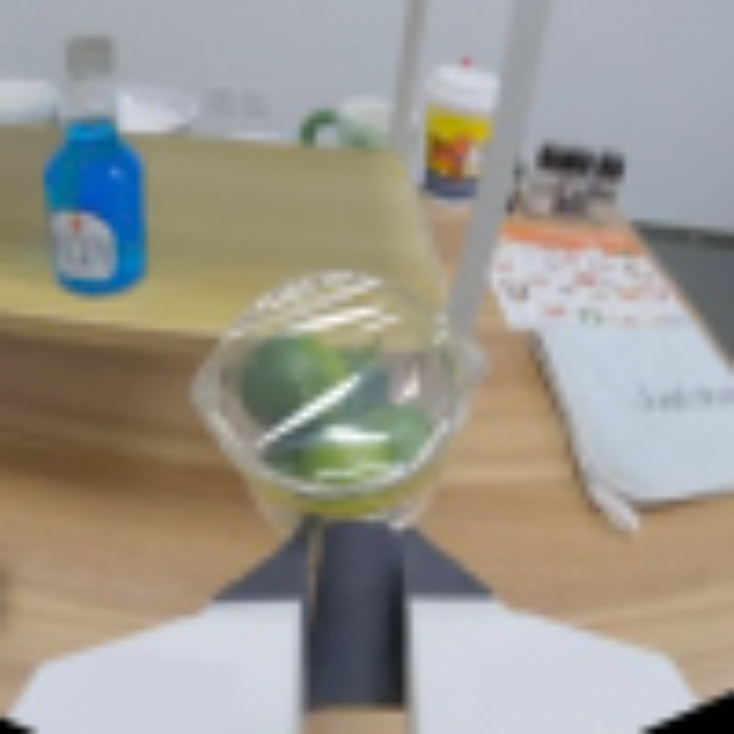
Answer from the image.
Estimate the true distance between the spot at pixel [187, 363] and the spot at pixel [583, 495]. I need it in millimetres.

289 mm

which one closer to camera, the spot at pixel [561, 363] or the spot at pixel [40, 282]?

the spot at pixel [40, 282]

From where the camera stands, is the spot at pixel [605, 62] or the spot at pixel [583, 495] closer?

the spot at pixel [583, 495]

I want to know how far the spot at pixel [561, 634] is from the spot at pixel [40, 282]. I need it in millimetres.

237 mm

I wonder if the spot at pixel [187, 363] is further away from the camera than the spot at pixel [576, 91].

no

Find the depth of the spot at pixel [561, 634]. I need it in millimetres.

87 mm

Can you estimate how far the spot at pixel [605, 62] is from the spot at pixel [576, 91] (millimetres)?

151 mm

